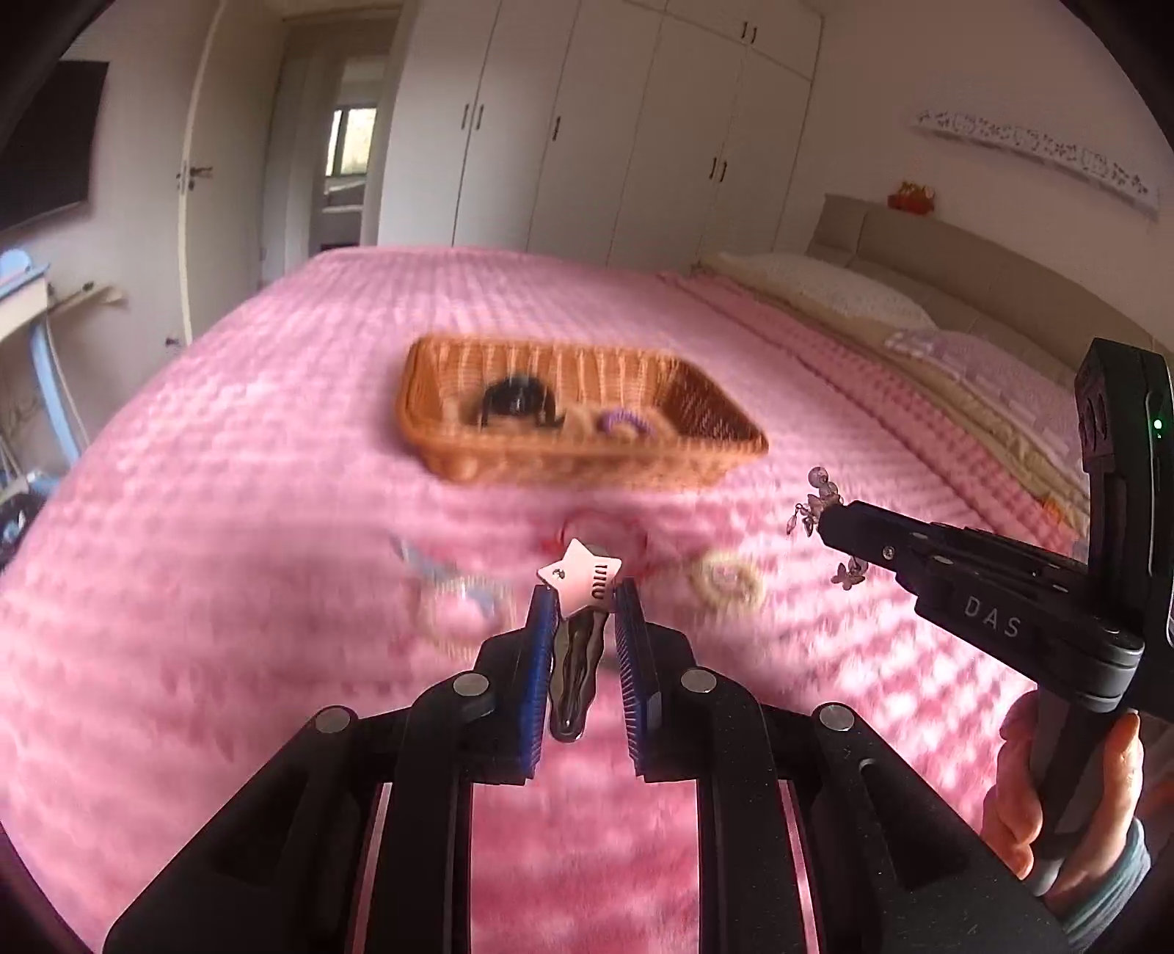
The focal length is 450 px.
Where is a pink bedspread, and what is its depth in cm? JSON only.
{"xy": [210, 584], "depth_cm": 19.3}
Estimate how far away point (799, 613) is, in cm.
28.2
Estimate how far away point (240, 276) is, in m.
1.892
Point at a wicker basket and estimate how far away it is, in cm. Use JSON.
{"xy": [450, 382], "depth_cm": 41.2}
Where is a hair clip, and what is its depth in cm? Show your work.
Pixel: (519, 395)
Endpoints: (482, 400), (555, 402)
Size in the image = √((555 − 482)² + (402 − 400)²) = 73 px
True size ≈ 5.8 cm
Depth = focal length × true size ÷ size in the image = 450 × 5.8 ÷ 73 = 35.8 cm
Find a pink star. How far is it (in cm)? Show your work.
Pixel: (585, 577)
Endpoints: (562, 616), (592, 553)
Size in the image = √((592 − 562)² + (616 − 553)²) = 70 px
True size ≈ 2.0 cm
Depth = focal length × true size ÷ size in the image = 450 × 2.0 ÷ 70 = 12.9 cm
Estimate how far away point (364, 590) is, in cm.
22.7
